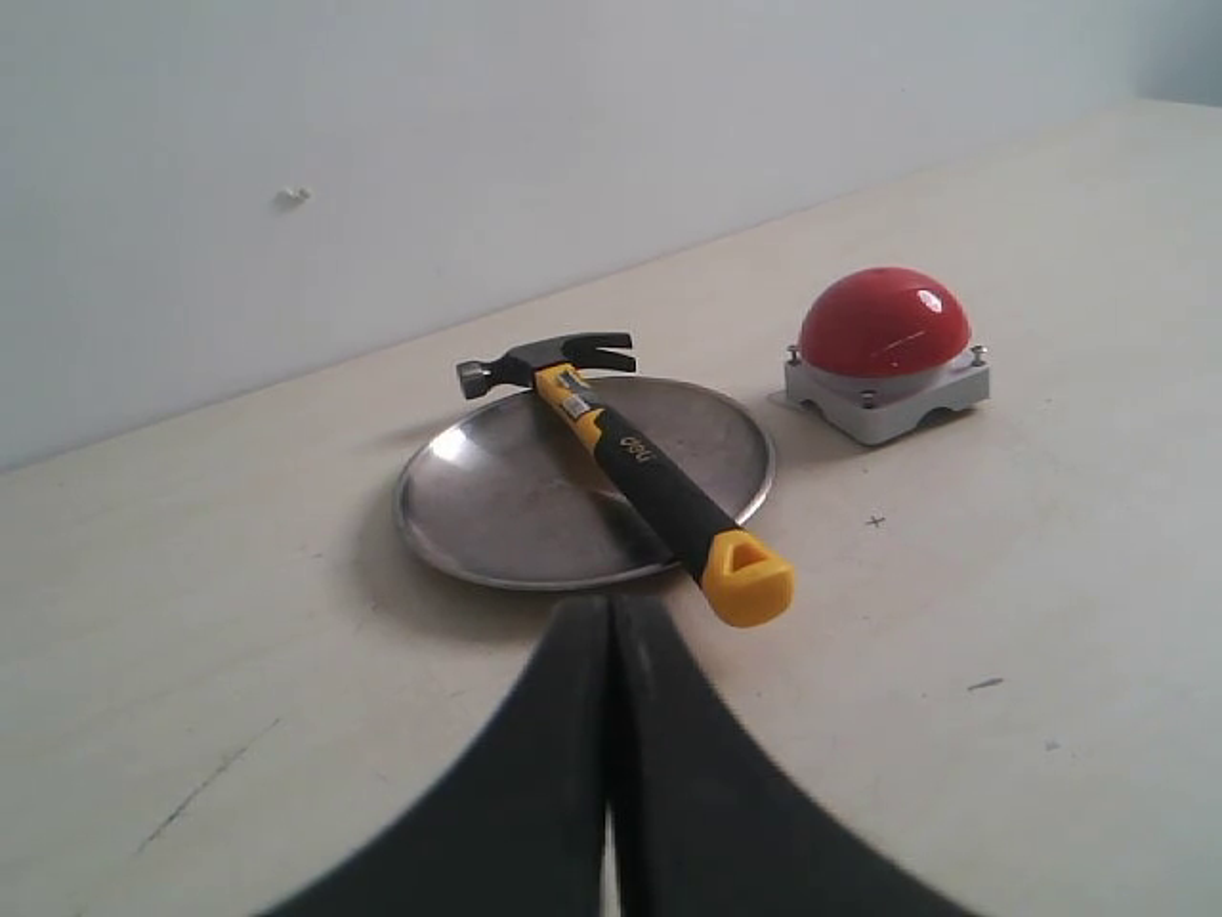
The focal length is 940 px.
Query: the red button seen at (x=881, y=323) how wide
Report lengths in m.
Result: Maybe 0.086 m.
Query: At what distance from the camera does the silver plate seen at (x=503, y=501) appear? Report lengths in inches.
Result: 20.1 in.
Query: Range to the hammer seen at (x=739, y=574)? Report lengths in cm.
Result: Close to 36.1 cm.
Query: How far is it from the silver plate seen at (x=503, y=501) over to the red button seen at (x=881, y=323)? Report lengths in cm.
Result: Around 22.6 cm, point to point.
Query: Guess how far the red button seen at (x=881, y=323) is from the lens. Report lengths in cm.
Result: Looks like 50.7 cm.
